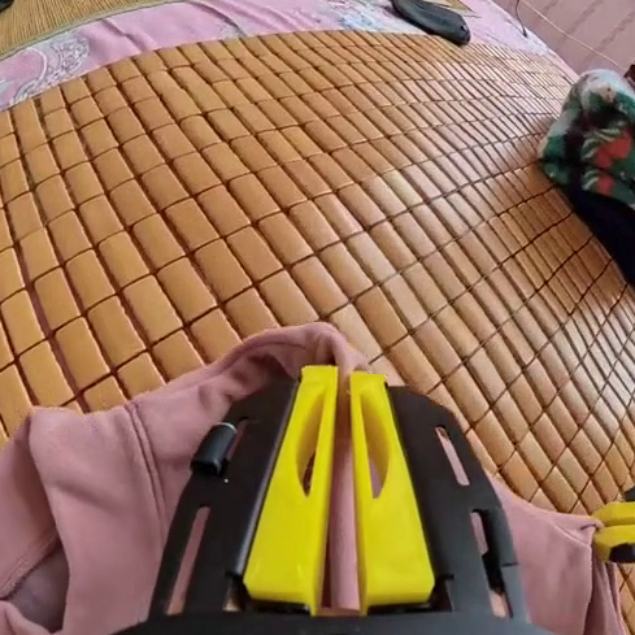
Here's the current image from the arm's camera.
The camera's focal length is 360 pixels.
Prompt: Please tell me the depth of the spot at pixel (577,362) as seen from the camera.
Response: approx. 28.4 cm

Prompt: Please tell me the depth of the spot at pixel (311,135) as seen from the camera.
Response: approx. 30.0 cm

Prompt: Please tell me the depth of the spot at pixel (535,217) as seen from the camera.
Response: approx. 35.2 cm

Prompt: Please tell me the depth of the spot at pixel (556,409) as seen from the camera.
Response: approx. 25.6 cm

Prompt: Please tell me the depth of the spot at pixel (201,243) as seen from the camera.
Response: approx. 22.9 cm

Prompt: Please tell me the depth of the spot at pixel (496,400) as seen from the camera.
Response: approx. 24.3 cm

